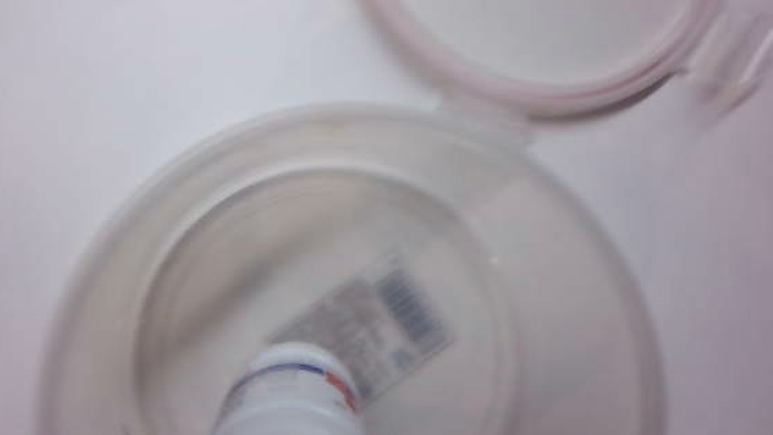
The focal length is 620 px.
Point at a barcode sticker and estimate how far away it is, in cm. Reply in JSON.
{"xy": [377, 322], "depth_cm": 22.4}
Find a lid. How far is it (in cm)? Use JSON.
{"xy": [545, 0], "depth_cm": 23.3}
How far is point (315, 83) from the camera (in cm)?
22.3
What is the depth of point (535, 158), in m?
0.234
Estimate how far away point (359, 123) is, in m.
0.225
